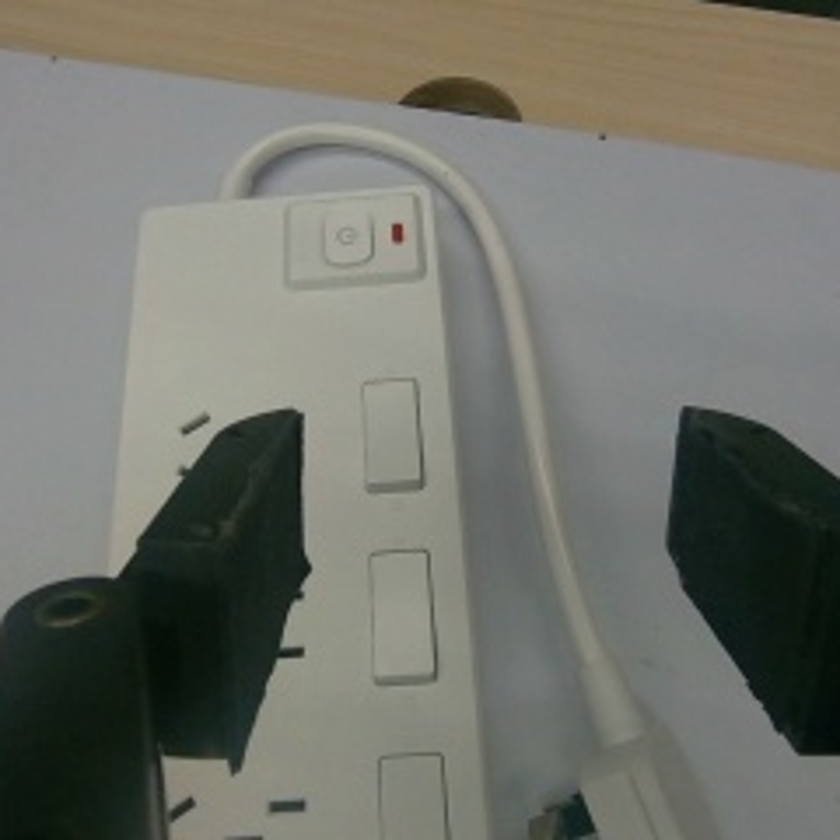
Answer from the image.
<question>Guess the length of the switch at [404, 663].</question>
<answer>I make the switch at [404, 663] about 2.8 cm.</answer>
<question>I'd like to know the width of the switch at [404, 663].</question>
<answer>It's about 1.3 cm across.</answer>
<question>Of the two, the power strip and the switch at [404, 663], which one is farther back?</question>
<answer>I'd go with the power strip.</answer>
